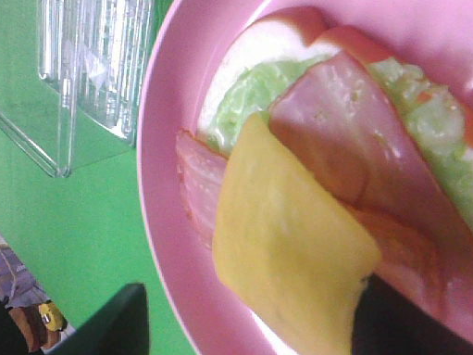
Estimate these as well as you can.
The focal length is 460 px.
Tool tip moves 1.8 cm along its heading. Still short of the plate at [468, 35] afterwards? yes
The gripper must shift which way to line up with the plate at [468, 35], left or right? right
